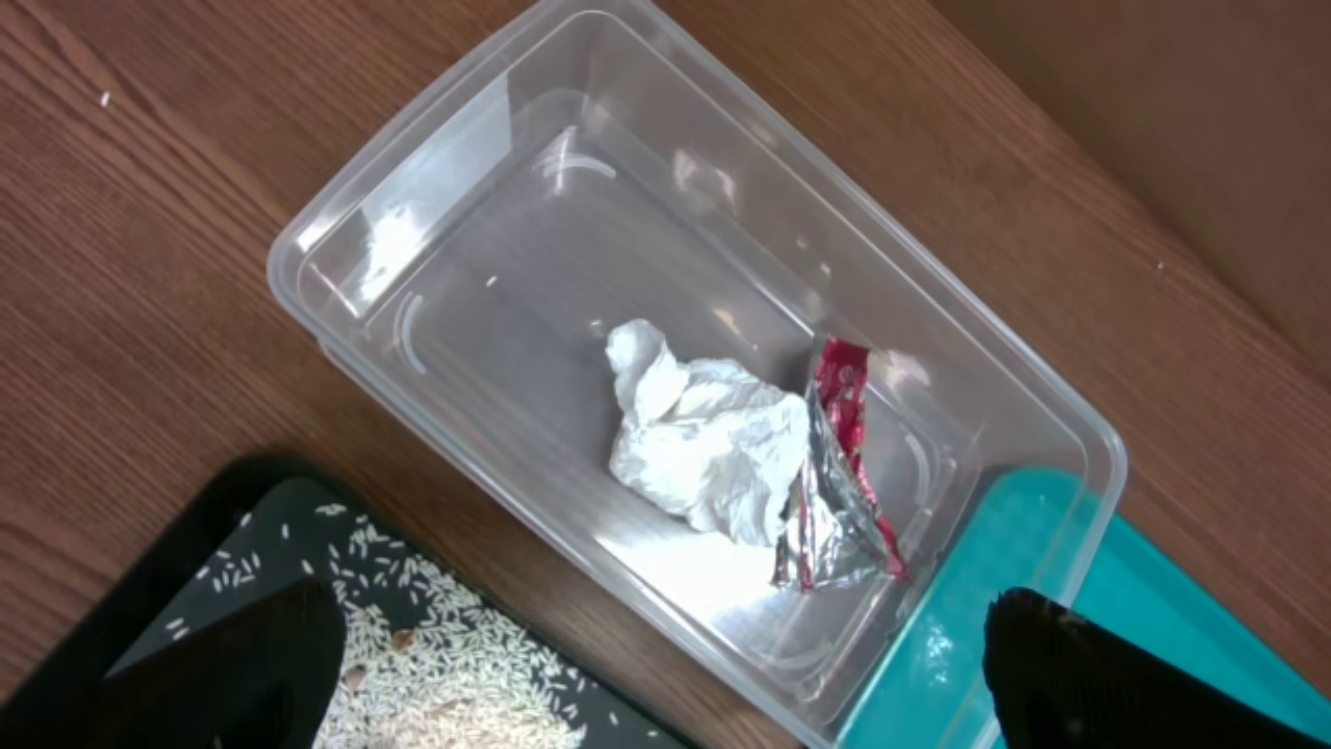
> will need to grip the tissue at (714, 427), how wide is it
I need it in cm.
9 centimeters
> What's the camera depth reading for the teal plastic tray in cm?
36 centimeters
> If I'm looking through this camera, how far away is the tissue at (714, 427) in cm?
32 centimeters
